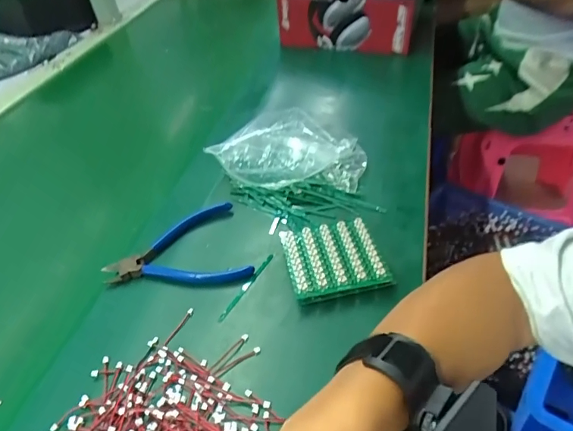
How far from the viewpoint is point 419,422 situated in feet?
0.784

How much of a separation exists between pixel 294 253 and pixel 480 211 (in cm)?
80.9

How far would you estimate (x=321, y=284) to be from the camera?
0.384 meters

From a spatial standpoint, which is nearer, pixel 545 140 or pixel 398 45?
pixel 398 45

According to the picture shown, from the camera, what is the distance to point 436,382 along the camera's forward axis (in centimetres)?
26.0

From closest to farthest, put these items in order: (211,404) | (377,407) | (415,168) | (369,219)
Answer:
(377,407), (211,404), (369,219), (415,168)

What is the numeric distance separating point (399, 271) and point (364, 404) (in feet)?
0.685

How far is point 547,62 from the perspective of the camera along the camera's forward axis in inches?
38.58

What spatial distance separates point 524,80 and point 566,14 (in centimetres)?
16.8

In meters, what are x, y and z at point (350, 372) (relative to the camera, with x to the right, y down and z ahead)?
(0.038, 0.093, 0.254)

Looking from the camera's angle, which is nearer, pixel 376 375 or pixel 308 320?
pixel 376 375

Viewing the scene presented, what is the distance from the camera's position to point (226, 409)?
324 mm

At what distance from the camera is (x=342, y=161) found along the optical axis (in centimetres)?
52.4

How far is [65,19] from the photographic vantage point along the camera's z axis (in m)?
0.968

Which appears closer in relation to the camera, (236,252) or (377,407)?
(377,407)

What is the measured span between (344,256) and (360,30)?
601 millimetres

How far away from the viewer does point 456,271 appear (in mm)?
350

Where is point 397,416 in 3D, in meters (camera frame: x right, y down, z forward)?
(0.062, 0.112, 0.239)

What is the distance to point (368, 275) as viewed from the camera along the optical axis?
0.390 meters

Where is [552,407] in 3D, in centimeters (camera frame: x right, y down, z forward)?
(40.5, 29.1, 65.2)

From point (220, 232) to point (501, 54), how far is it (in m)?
1.159

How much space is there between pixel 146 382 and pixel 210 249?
15.7 centimetres

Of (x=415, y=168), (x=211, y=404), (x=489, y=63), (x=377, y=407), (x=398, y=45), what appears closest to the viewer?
(x=377, y=407)
